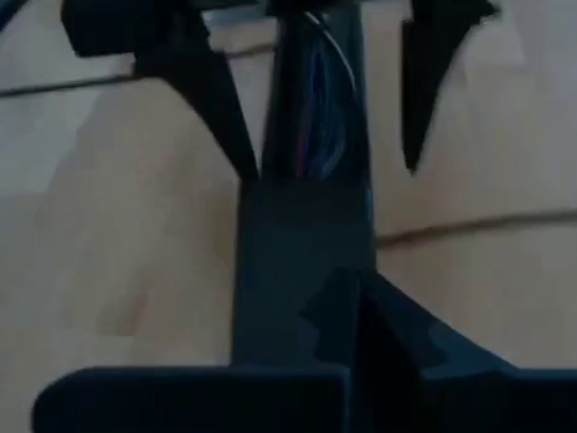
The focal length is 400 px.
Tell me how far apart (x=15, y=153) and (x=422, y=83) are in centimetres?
27.5

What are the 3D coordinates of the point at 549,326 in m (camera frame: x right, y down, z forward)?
(0.131, 0.056, 0.193)

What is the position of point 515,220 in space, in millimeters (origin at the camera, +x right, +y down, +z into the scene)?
(134, 2, 229)

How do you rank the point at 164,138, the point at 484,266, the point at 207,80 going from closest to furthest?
the point at 207,80
the point at 484,266
the point at 164,138

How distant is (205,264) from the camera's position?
231mm

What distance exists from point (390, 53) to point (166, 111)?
182 millimetres

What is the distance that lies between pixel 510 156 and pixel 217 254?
0.648 ft

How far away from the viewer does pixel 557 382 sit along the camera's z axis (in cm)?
3.3

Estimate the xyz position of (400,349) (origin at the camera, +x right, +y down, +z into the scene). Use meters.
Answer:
(0.018, 0.021, 0.064)

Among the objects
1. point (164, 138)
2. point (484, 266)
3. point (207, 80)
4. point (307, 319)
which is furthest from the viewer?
point (164, 138)

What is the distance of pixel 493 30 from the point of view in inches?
13.19

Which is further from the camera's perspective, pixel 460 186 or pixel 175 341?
pixel 460 186

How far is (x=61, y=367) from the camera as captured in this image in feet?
0.676

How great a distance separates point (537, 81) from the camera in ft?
0.970

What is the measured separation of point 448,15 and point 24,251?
0.261 meters

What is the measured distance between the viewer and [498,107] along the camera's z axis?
282 millimetres

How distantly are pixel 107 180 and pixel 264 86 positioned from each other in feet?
0.422

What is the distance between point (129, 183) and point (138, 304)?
87 mm

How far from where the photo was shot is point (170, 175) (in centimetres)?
26.9

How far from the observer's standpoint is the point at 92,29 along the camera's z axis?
168 mm

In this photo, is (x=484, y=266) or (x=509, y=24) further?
(x=509, y=24)

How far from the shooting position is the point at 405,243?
8.88 inches

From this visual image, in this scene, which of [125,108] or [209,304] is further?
[125,108]
